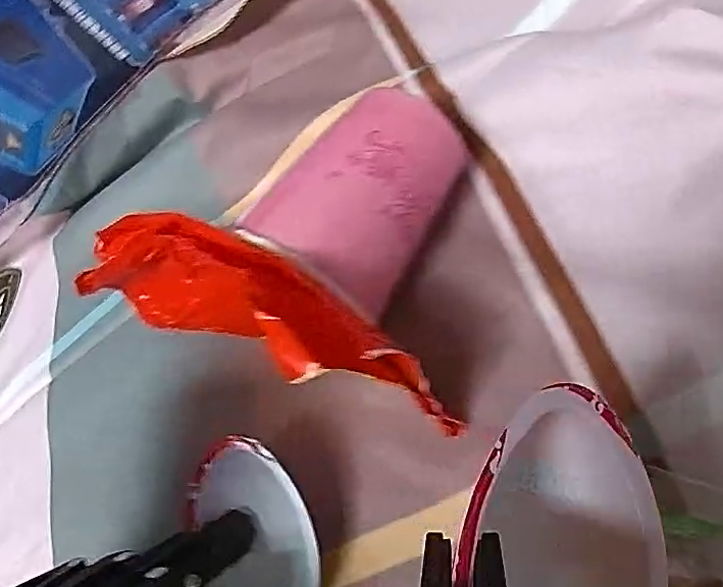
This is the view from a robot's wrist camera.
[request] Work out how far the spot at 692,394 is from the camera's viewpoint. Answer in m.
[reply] 0.180
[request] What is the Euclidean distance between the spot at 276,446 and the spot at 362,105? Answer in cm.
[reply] 14.4
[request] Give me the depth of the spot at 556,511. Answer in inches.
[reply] 5.0
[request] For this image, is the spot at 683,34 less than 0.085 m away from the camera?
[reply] No.
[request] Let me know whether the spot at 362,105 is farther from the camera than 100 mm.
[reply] Yes.
